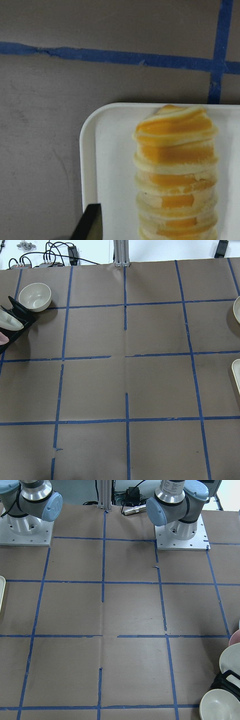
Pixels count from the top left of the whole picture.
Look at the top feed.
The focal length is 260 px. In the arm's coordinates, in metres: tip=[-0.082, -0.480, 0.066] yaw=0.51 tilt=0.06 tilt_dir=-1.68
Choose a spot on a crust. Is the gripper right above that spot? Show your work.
Crust: pixel (174, 229)
Going straight down, the gripper lands at: (171, 187)
Offset right in the picture ≈ 0.002 m
Offset up in the picture ≈ -0.035 m
Picture right, in the arm's axes = (cos(yaw), sin(yaw)) = (cos(0.51), sin(0.51)) = (0.873, 0.488)
Picture up, in the arm's axes = (-sin(yaw), cos(yaw)) = (-0.488, 0.873)
Move = offset right · picture right + offset up · picture up = 0.002 · (0.873, 0.488) + (-0.035) · (-0.488, 0.873) = (0.019, -0.030) m
New position = tip + move = (-0.082, -0.480) + (0.019, -0.030) = (-0.063, -0.510) m
Distance to move = √(0.019² + (-0.030)²) = 0.036 m
Lined up (within 0.02 m)? 0.036 ≥ 0.02, so no
